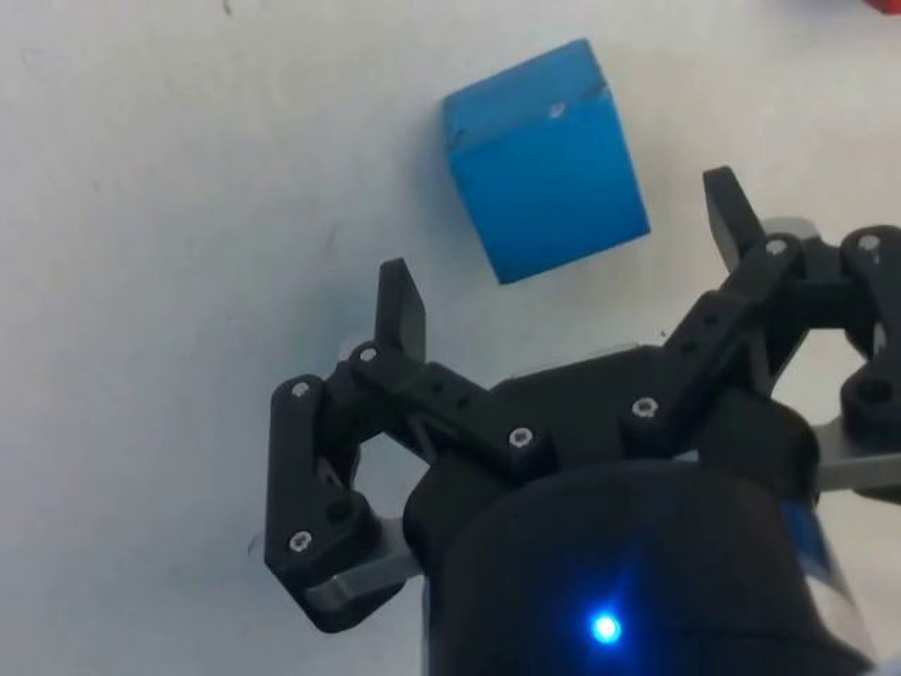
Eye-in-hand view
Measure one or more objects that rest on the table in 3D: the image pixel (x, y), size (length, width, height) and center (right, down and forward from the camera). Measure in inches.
blue cube: [539, 161], [1.9, 1.8, 2.2], [1.1, -2.3, 10.7] in

